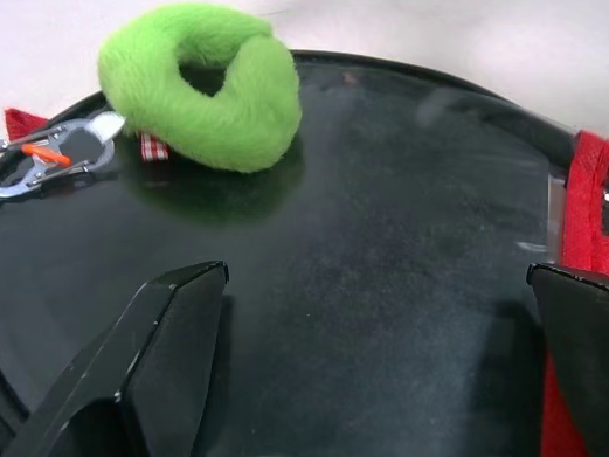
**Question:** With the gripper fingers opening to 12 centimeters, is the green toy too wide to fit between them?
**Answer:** No.

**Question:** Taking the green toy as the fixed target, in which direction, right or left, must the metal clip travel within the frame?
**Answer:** right

